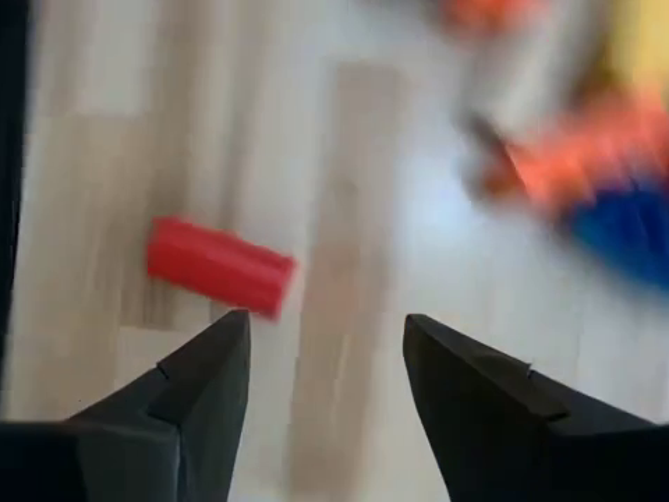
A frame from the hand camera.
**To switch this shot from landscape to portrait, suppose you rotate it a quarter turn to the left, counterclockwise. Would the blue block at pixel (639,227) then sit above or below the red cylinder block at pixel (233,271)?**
Above

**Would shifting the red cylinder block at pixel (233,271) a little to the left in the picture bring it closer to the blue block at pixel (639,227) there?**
No

